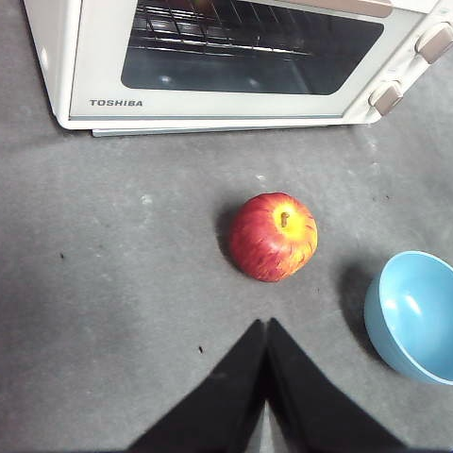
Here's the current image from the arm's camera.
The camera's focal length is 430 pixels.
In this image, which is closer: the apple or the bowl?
The apple
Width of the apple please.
77 mm
